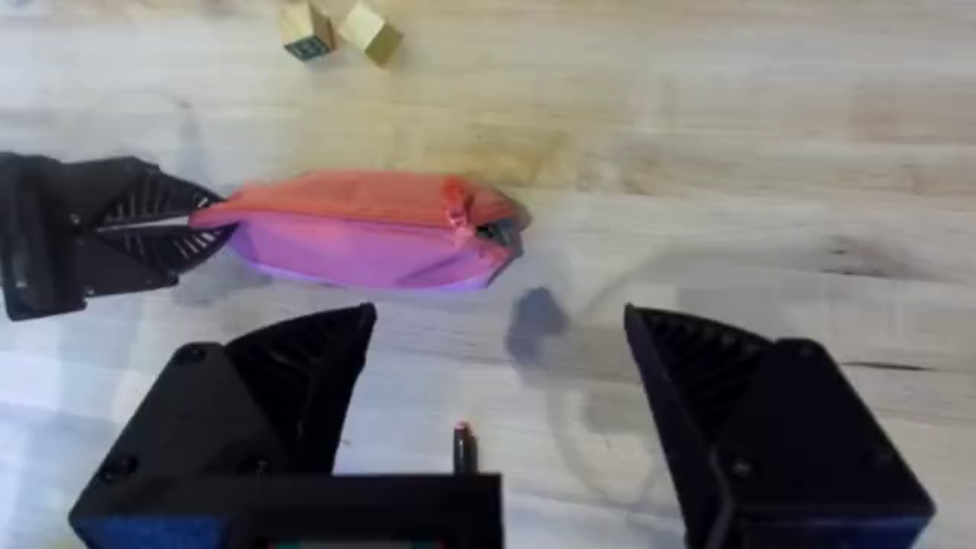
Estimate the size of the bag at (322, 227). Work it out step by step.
Real size ≈ 21.5 cm
Opposite edges: (191, 223), (508, 234)
Apparent size = √((508 - 191)² + (234 - 223)²) = 317 px
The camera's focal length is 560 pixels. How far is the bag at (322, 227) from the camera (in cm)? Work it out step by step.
Distance = focal length × real size / apparent size = 560 × 21.5 / 317 = 38.0 cm
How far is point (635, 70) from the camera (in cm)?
41.4
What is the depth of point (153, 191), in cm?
36.2
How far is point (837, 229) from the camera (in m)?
0.378
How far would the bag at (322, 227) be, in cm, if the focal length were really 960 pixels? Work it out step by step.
Distance = focal length × real size / apparent size = 960 × 21.5 / 317 = 65.1 cm
